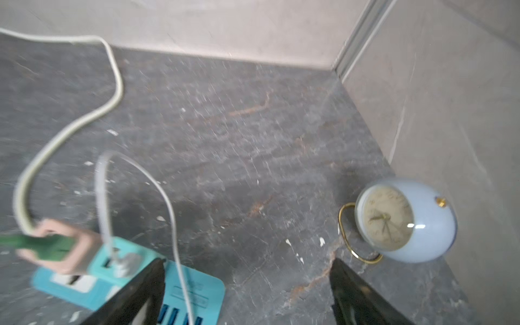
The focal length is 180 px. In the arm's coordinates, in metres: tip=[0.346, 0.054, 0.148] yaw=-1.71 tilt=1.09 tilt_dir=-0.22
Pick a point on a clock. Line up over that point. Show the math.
Clock: pixel (405, 220)
Going straight down, the gripper lands at: (231, 285)
Gap right in the image ≈ 0.180 m
Gap up in the image ≈ 0.056 m
Image right, in the arm's axes = (cos(yaw), sin(yaw)) = (cos(-1.71), sin(-1.71)) = (-0.139, -0.990)
Image up, in the arm's axes = (-sin(yaw), cos(yaw)) = (0.990, -0.139)
Move = gap right · image right + gap up · image up = 0.180 · (-0.139, -0.990) + 0.056 · (0.990, -0.139) = (0.030, -0.186) m
New position = tip + move = (0.346, 0.054) + (0.030, -0.186) = (0.376, -0.132) m
Length of the move = √(0.030² + (-0.186)²) = 0.188 m
Lined up before moving (within 0.02 m)? 0.188 ≥ 0.02, so no
